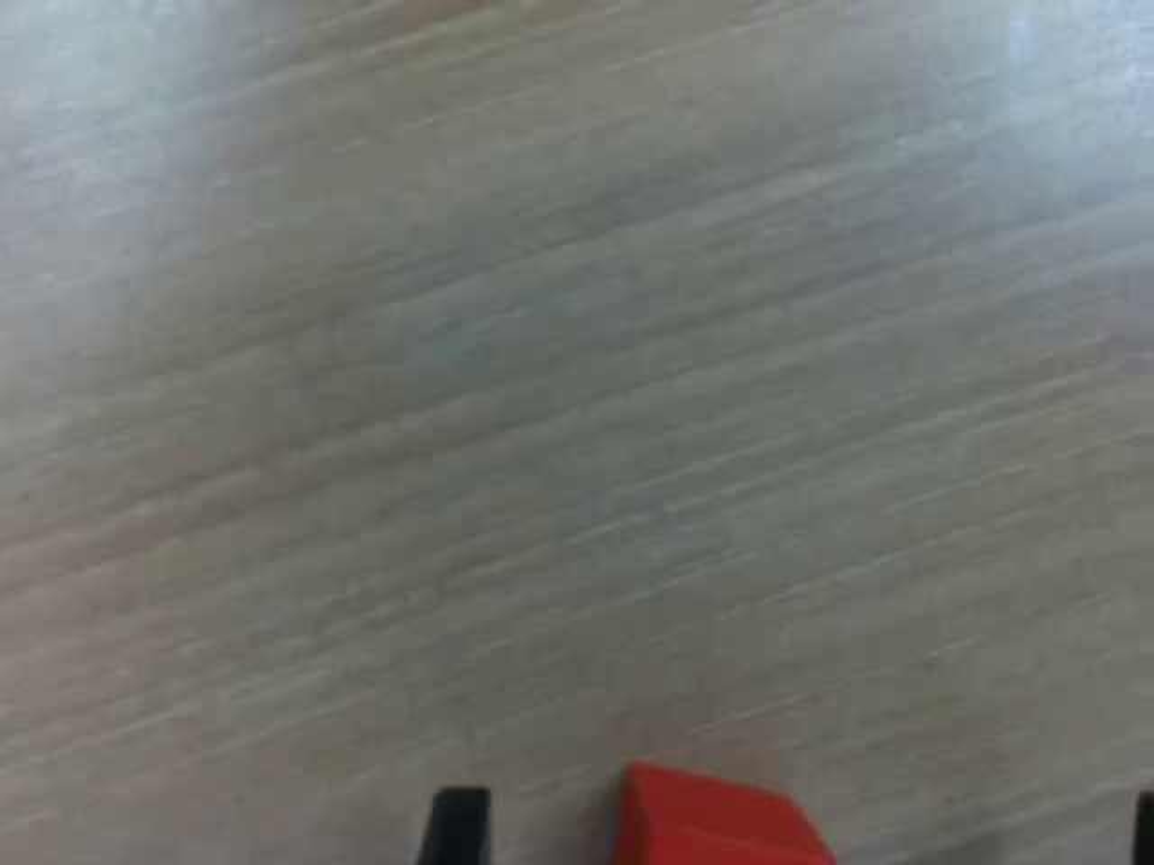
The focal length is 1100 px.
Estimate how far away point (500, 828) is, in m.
0.167
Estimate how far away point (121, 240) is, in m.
0.163
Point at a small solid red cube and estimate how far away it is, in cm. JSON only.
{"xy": [682, 819], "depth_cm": 14.7}
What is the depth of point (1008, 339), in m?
0.169
